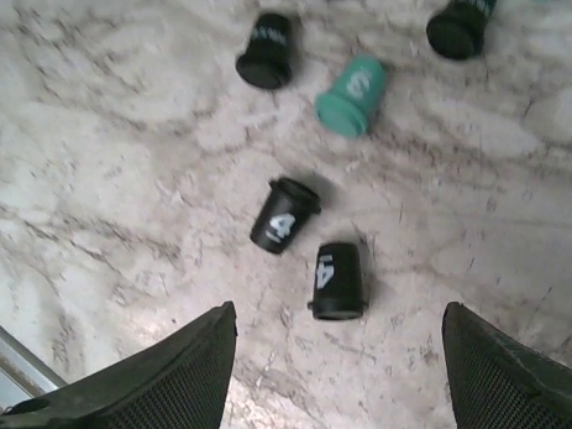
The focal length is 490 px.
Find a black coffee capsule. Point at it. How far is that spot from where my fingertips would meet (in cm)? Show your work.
Where the fingertips would meet: at (327, 319), depth ≈ 14.9 cm
Black coffee capsule: at (455, 31), depth ≈ 27.9 cm
Forward = object depth - fingertip depth = 27.9 - 14.9 = 13.0 cm
Right of the fingertips ≈ 6.9 cm
Down from the fingertips ≈ -15.0 cm
Straight-line distance = √(forward² + right² + down²) = √(13.0² + 6.9² + (-15.0)²) = 21.0 cm
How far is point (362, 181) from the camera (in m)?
0.311
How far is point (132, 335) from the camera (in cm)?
32.9
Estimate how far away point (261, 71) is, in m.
0.300
